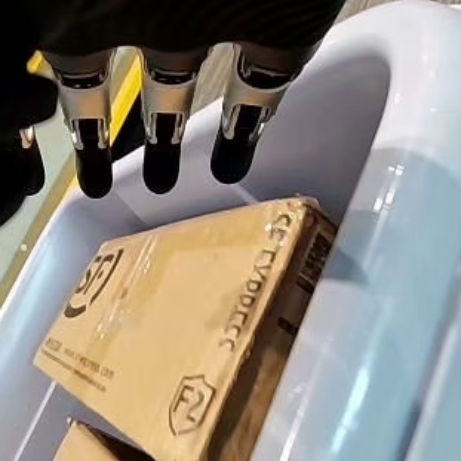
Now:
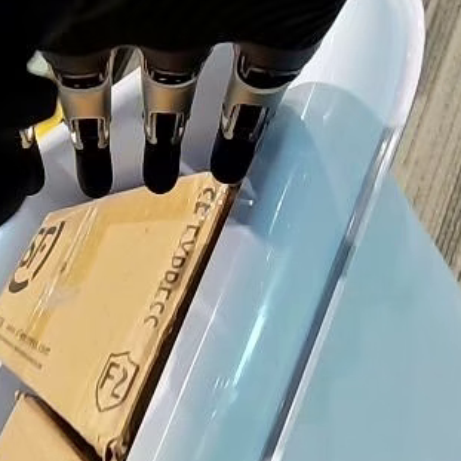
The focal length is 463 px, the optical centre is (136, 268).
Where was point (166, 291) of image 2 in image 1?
[242, 314]
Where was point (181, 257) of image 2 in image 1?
[257, 281]
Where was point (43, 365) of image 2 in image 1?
[107, 388]
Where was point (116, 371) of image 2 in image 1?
[190, 394]
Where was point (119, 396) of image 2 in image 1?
[195, 419]
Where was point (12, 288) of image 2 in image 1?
[68, 313]
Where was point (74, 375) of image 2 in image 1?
[143, 398]
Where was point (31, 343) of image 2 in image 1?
[93, 366]
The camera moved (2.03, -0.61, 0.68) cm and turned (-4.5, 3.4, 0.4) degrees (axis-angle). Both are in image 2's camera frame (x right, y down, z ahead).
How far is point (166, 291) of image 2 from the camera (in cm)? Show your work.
Match in image 1: (242, 314)
Lens distortion: small
Without the rotation = (242, 314) rotated by (4.5, -3.4, -0.4) degrees = (213, 277)
Shift in x = 213 - 166 = 47 px
Pixels from centre = 213 - 136 = 77 px
Depth = (focal length * move right - pixels from centre * move ahead) / shift = (463 * 2.03 - 77 * 0.68) / 47 = (939.89 - 52.36) / 47 = 887.53 / 47 = 18.9 cm
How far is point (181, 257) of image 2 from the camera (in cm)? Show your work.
Match in image 1: (257, 281)
Lens distortion: small
Without the rotation = (257, 281) rotated by (4.5, -3.4, -0.4) degrees = (228, 244)
Shift in x = 228 - 181 = 47 px
Pixels from centre = 228 - 136 = 92 px
Depth = (focal length * move right - pixels from centre * move ahead) / shift = (463 * 2.03 - 92 * 0.68) / 47 = (939.89 - 62.56) / 47 = 877.33 / 47 = 18.7 cm
